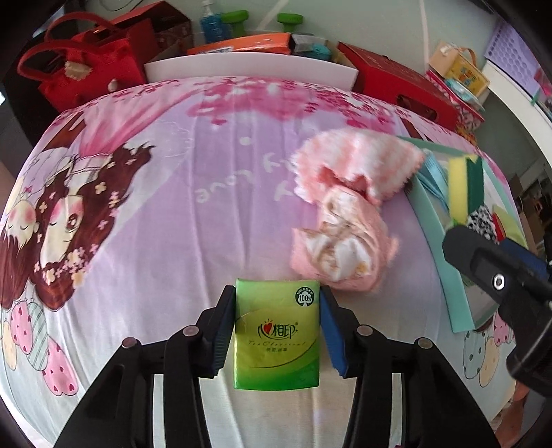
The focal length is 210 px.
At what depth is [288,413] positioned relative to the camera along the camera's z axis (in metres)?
0.105

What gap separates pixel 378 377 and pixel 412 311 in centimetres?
12.8

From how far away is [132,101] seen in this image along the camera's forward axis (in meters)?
0.229

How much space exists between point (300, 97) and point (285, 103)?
35 mm

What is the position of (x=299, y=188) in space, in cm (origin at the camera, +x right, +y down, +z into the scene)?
(2.0, -4.0, 17.0)

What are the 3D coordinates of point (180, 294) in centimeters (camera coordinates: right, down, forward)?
(-6.4, 3.9, 13.1)

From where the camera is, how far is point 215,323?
0.082 meters

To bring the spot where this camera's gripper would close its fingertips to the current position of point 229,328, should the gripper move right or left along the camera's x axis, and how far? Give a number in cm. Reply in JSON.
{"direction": "left", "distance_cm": 2.1}

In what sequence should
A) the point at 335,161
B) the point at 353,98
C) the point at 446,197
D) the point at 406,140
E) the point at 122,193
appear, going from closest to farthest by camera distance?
the point at 335,161 < the point at 122,193 < the point at 446,197 < the point at 406,140 < the point at 353,98

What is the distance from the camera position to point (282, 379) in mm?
92

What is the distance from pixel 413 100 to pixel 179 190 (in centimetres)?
54.0

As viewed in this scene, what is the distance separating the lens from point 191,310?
0.420ft

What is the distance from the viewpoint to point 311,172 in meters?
0.170

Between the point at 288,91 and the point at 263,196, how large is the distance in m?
0.206

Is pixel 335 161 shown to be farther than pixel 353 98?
No

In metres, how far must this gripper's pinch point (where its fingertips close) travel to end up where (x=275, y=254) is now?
0.032

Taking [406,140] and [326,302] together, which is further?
[406,140]

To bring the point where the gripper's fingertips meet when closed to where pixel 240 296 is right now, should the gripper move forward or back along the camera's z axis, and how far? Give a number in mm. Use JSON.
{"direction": "back", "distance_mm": 23}

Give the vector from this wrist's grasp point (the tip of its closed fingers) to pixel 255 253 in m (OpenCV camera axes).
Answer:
(-0.014, -0.023, 0.021)

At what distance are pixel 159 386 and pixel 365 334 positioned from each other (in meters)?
0.132

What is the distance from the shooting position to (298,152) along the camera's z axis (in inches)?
7.09

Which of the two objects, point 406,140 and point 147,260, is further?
point 406,140

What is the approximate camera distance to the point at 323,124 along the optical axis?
0.231 meters

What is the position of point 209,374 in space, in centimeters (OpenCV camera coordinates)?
(-2.3, 5.0, 6.2)

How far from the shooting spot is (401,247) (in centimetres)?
16.9

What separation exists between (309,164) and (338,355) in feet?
0.487

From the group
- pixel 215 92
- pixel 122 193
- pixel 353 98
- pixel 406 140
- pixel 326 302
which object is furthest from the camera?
pixel 353 98
